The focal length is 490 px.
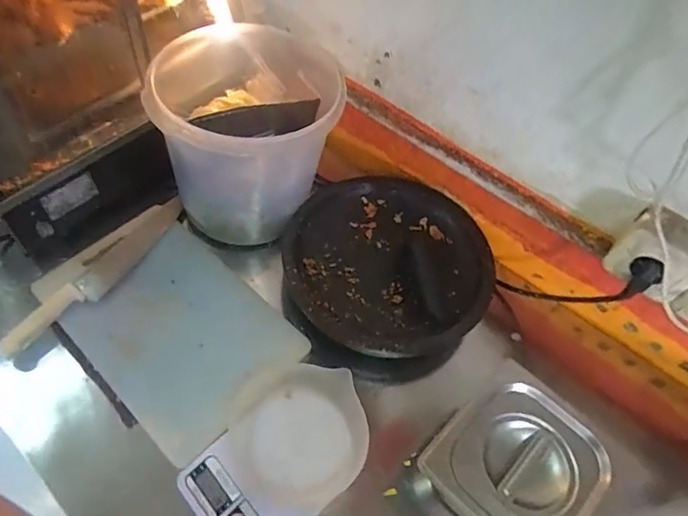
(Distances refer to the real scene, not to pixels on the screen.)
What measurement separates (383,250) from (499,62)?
293 millimetres

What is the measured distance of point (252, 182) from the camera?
0.679 meters

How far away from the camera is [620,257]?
0.602 m

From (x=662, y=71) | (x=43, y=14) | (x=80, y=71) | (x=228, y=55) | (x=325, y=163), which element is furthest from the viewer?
(x=325, y=163)

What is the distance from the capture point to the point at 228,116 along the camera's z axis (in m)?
0.673

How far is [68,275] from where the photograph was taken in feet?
2.252

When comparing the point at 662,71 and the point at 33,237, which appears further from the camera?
the point at 33,237

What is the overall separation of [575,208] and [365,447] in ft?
1.298

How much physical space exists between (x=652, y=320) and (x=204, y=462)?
573 millimetres

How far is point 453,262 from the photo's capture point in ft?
2.437

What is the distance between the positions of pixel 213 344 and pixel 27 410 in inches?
14.37

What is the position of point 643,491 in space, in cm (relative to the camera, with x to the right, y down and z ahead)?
(46.3, 36.5, 82.8)

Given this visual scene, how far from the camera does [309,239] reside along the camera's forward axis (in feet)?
2.402

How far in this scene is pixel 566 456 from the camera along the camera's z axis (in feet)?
1.787

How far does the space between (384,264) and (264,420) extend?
0.935ft

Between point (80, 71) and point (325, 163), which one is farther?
point (325, 163)

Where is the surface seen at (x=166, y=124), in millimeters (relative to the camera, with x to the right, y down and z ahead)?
(-212, -158, 568)

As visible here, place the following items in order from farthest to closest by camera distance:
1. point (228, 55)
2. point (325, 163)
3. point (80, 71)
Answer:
1. point (325, 163)
2. point (228, 55)
3. point (80, 71)

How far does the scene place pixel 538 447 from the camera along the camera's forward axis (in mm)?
551

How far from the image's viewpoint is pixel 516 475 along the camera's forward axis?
538 mm

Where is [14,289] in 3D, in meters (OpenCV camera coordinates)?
(-0.483, 0.047, 0.675)

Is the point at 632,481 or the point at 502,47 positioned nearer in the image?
the point at 502,47

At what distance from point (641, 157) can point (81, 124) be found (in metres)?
0.676
